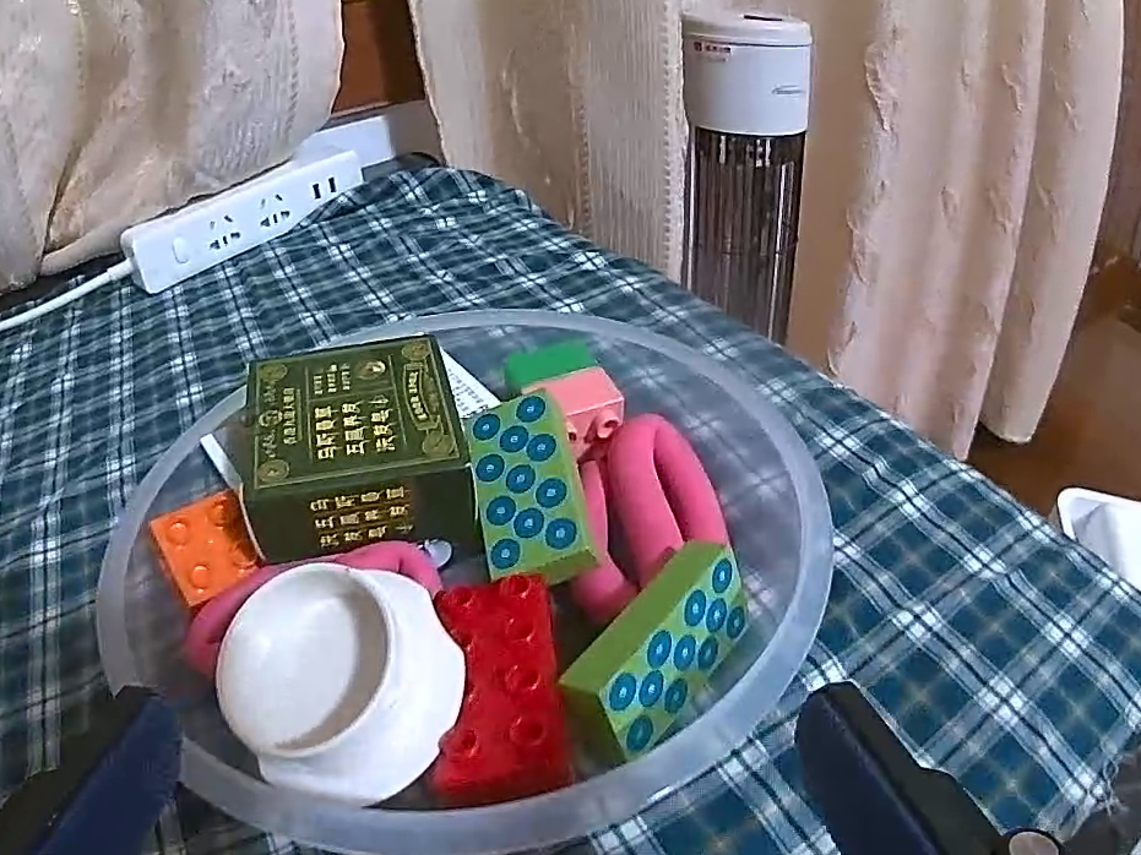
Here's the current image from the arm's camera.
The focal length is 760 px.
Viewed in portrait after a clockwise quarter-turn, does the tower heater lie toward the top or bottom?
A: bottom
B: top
A

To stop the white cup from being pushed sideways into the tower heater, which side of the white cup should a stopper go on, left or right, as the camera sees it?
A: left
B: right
B

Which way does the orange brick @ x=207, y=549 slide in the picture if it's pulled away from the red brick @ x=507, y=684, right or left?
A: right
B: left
B

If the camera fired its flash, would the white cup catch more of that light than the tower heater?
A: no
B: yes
B

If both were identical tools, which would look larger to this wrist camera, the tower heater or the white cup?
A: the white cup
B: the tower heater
A

